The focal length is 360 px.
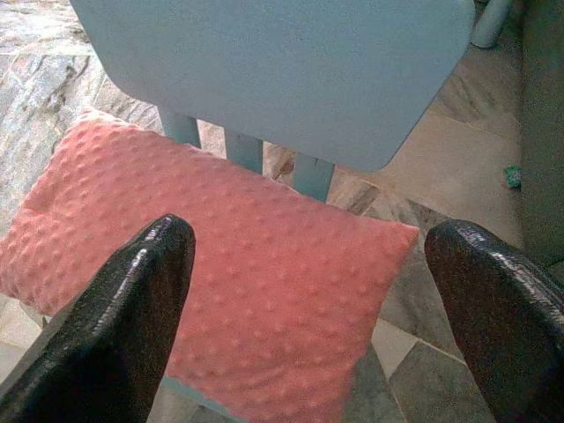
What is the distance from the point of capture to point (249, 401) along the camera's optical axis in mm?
305

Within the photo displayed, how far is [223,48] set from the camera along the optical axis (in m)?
0.326

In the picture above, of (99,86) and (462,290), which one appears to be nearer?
(462,290)

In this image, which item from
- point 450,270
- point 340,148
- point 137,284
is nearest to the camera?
point 137,284

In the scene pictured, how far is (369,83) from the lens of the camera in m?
0.297

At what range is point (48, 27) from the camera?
1.230 metres

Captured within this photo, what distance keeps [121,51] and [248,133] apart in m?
0.158

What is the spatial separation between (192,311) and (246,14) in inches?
9.87

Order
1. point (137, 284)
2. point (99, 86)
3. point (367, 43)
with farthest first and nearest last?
point (99, 86)
point (367, 43)
point (137, 284)

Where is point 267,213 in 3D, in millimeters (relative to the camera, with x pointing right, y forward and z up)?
(-14, 344, -9)

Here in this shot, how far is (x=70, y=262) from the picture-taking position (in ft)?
1.107

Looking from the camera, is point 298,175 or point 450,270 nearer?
point 450,270

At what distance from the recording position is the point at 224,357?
0.300 meters

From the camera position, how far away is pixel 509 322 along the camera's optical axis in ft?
0.227

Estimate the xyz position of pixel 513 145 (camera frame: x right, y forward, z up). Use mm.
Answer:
(640, 989, 162)

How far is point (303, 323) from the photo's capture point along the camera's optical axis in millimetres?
303

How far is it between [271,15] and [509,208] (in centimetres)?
86.3

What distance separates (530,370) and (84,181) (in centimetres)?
40.8

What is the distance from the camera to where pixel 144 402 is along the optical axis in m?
0.071

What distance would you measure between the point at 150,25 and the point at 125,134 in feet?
0.417

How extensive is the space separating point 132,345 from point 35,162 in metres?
1.112

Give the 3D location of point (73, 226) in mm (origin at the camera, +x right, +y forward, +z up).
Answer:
(-207, 354, -22)

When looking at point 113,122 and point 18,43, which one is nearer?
point 113,122
